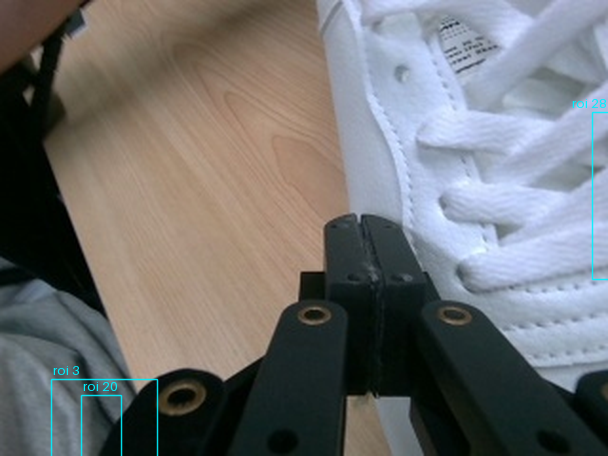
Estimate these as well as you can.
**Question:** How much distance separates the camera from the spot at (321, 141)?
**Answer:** 0.212 meters.

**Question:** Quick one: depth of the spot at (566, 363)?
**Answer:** 0.100 meters.

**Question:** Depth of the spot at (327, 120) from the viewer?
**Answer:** 0.217 meters.

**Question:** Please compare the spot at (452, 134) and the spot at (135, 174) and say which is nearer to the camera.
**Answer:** The spot at (452, 134).

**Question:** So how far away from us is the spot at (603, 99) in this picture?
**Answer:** 0.099 meters.

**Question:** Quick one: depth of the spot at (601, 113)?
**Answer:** 0.100 meters.

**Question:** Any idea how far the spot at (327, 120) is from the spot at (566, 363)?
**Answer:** 0.157 meters.

